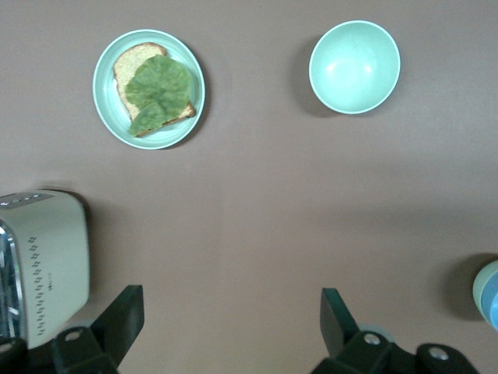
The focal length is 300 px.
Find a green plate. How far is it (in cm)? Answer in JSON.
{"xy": [113, 113], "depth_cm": 53.8}
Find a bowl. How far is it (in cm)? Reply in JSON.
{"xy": [355, 61], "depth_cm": 49.6}
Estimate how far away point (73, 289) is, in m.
0.552
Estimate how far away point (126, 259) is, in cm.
60.6
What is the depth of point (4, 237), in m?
0.422
